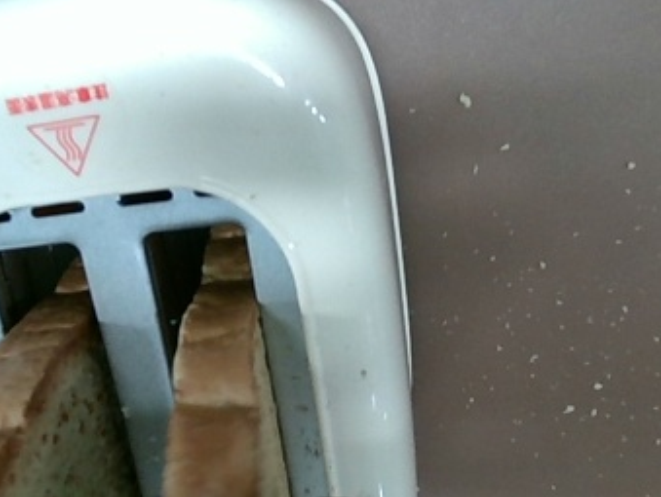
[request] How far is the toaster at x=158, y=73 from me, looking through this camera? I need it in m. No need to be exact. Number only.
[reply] 0.17
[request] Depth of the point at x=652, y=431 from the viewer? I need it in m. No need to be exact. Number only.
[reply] 0.36
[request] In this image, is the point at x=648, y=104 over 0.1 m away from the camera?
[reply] yep
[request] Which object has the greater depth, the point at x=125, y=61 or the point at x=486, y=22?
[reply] point at x=486, y=22
